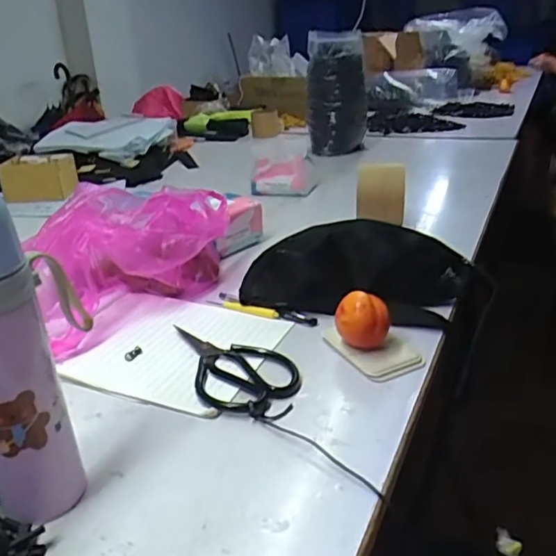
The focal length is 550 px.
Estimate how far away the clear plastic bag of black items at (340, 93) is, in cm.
143.8
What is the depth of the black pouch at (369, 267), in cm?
67.6
